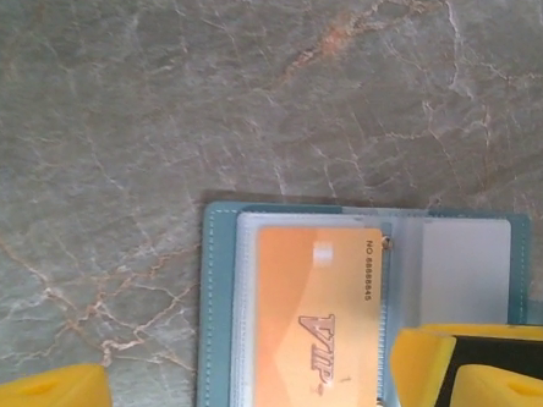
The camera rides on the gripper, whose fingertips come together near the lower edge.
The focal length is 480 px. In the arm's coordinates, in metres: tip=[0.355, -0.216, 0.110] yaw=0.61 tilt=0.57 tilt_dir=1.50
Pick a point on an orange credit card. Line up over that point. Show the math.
Orange credit card: at (317, 331)
Going straight down, the gripper lands at: (189, 297)
Gap right in the picture: about 0.048 m
Gap up in the picture: about -0.017 m
Picture right, in the arm's axes = (cos(yaw), sin(yaw)) = (cos(0.61), sin(0.61)) = (0.820, 0.573)
Picture up, in the arm's axes = (-sin(yaw), cos(yaw)) = (-0.573, 0.820)
Move = gap right * picture right + gap up * picture up = 0.048 * (0.820, 0.573) + (-0.017) * (-0.573, 0.820) = (0.049, 0.014) m
Target = tip + move = (0.355, -0.216) + (0.049, 0.014) = (0.404, -0.202) m
Distance to move = sqrt(0.049^2 + 0.014^2) = 0.051 m
Lined up before the move (within 0.02 m)? 0.051 >= 0.02, so no
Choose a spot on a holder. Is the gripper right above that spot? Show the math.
Holder: at (217, 331)
Going straight down, the gripper lands at: (189, 297)
Gap right in the picture: about 0.009 m
Gap up in the picture: about -0.014 m
Picture right, in the arm's axes = (cos(yaw), sin(yaw)) = (cos(0.61), sin(0.61)) = (0.820, 0.573)
Picture up, in the arm's axes = (-sin(yaw), cos(yaw)) = (-0.573, 0.820)
Move = gap right * picture right + gap up * picture up = 0.009 * (0.820, 0.573) + (-0.014) * (-0.573, 0.820) = (0.015, -0.006) m
Target = tip + move = (0.355, -0.216) + (0.015, -0.006) = (0.370, -0.222) m
Distance to move = sqrt(0.015^2 + (-0.006)^2) = 0.016 m
Lined up (within 0.02 m)? 0.016 < 0.02, so yes
